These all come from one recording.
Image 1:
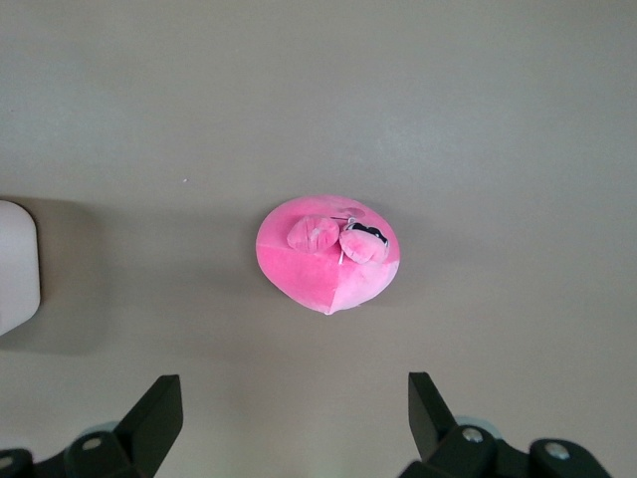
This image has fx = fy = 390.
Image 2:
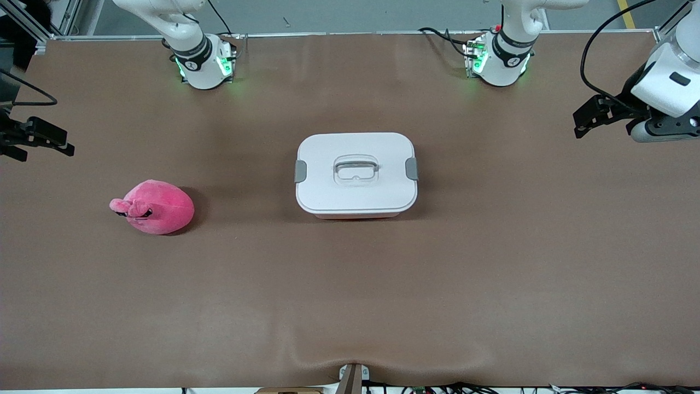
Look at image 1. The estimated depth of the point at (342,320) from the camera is 600 millimeters.
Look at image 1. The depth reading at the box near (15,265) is 540 millimeters.
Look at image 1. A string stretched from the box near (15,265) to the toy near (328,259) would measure 457 millimeters.
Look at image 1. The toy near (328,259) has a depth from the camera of 425 millimeters.
